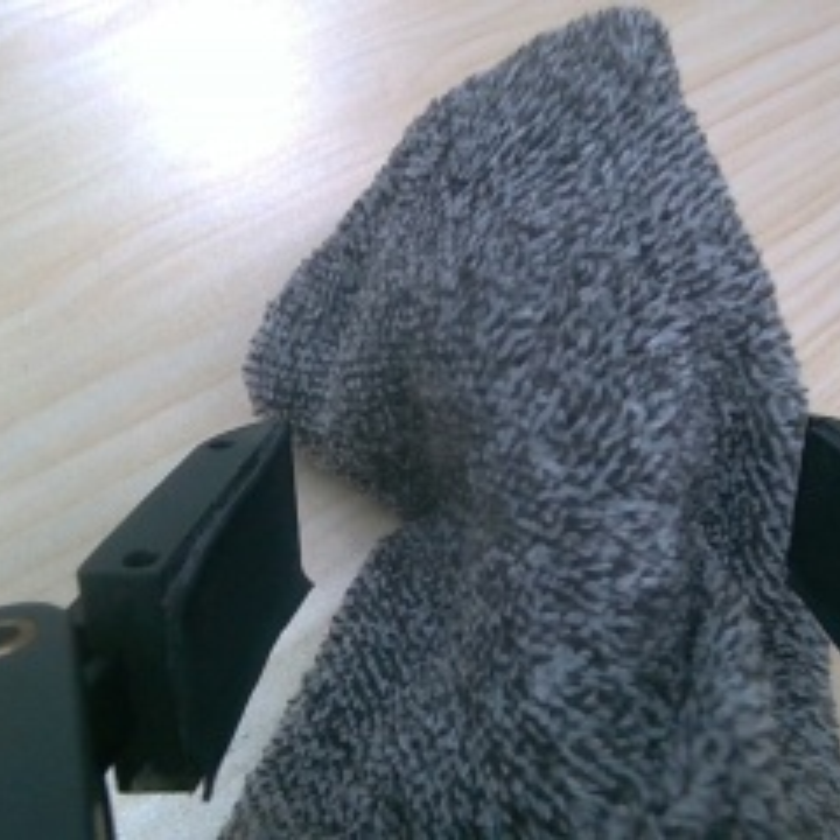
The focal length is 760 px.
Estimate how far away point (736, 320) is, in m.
0.11
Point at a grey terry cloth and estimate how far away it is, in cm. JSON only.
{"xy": [519, 362], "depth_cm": 9.3}
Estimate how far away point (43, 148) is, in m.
0.19
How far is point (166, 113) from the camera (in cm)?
19.7
